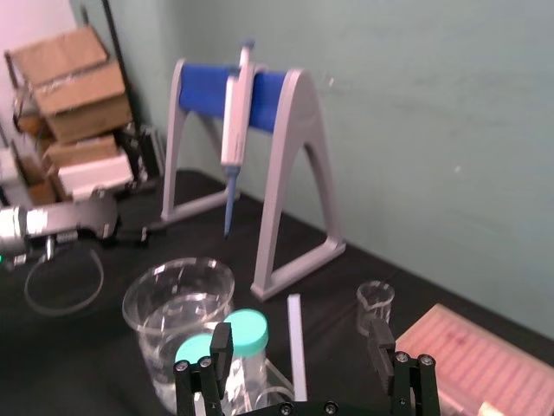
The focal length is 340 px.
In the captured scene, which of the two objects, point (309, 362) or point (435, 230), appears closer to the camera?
point (309, 362)

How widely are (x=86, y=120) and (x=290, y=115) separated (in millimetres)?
1598

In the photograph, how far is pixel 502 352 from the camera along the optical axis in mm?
301

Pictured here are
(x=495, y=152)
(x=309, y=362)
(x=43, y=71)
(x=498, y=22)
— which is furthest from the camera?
(x=43, y=71)

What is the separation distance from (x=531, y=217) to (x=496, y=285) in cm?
16.2

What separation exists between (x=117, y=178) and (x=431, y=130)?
1.461m

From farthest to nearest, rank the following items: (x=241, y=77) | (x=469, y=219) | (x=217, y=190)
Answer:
(x=217, y=190) > (x=469, y=219) > (x=241, y=77)

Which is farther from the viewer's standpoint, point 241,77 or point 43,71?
point 43,71

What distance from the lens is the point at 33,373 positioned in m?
0.364

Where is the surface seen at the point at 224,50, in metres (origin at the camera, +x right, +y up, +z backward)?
(-0.170, 0.496, -1.032)

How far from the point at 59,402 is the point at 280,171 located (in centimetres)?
32.7

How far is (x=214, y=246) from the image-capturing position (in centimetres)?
56.1

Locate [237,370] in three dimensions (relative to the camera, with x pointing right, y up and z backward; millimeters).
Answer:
(-31, -114, -247)

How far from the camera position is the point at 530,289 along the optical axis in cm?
61.9

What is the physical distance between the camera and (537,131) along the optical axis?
0.525m

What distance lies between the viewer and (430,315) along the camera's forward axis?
0.339 metres

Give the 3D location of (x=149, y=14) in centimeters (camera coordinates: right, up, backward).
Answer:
(-50.6, 76.8, -130.2)

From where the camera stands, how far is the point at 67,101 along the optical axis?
1516 mm

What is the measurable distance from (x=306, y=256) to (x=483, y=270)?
40.7 cm

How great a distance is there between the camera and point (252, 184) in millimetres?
1169

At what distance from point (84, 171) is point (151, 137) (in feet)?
1.125

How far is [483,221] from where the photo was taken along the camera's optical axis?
2.092 feet

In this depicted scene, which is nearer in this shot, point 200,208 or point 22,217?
point 22,217
